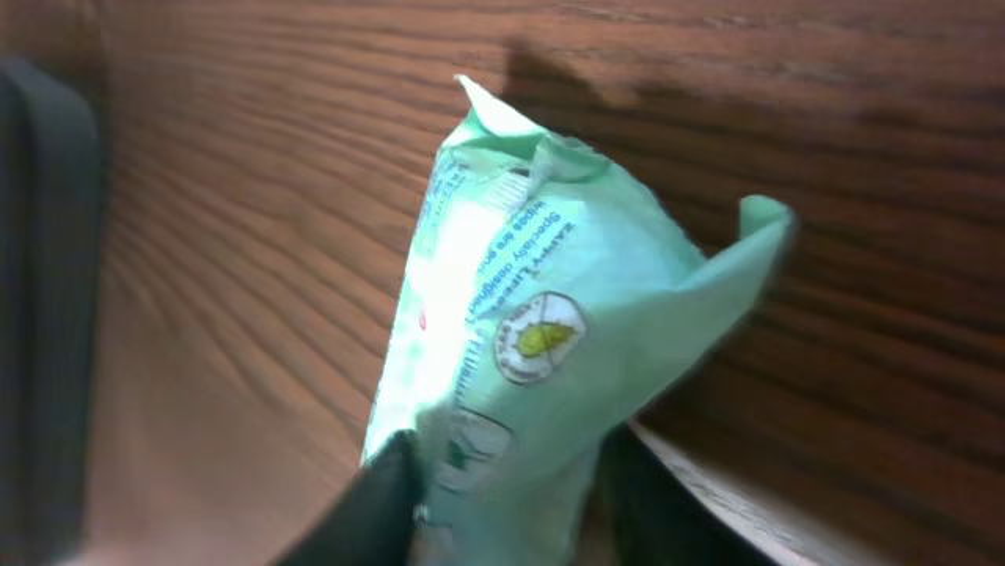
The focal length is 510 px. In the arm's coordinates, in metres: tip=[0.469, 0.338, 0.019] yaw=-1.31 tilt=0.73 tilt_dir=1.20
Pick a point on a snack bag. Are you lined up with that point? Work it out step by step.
Snack bag: pixel (567, 305)
Where the gripper would land if lowered straight down: (496, 468)
Offset right in the picture: about 0.020 m
Offset up in the picture: about 0.032 m
Picture right, in the arm's axes = (cos(yaw), sin(yaw)) = (cos(-1.31), sin(-1.31)) = (0.258, -0.966)
Picture up, in the arm's axes = (-sin(yaw), cos(yaw)) = (0.966, 0.258)
Move = offset right * picture right + offset up * picture up = 0.020 * (0.258, -0.966) + 0.032 * (0.966, 0.258) = (0.036, -0.011) m
New position = tip + move = (0.469, 0.338) + (0.036, -0.011) = (0.505, 0.327) m
Length of the move = sqrt(0.036^2 + (-0.011)^2) = 0.038 m
Lined up (within 0.02 m)? 0.038 >= 0.02, so no
